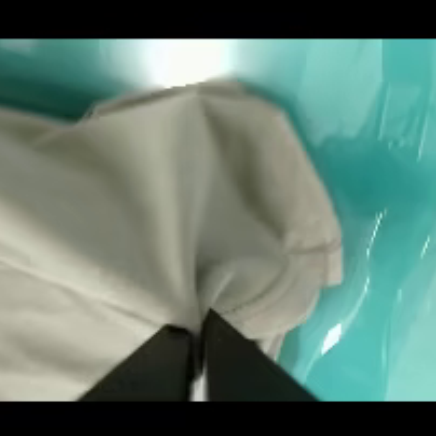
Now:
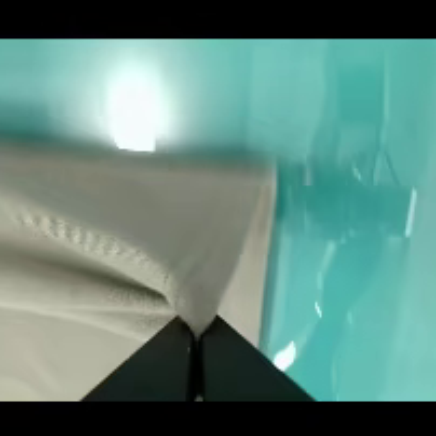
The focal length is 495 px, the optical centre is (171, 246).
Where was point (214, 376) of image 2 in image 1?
on the gripper
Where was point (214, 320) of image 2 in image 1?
on the gripper
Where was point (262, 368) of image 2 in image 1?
on the gripper
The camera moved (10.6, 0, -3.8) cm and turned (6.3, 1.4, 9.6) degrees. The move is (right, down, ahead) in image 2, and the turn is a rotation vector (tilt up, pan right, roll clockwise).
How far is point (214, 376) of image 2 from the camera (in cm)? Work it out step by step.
Match in image 1: it moves with the camera, so can't triangulate
Depth by eye ≈ 11.8 cm
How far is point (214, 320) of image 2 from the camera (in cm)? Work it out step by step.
Match in image 1: it moves with the camera, so can't triangulate
Depth by eye ≈ 15.3 cm
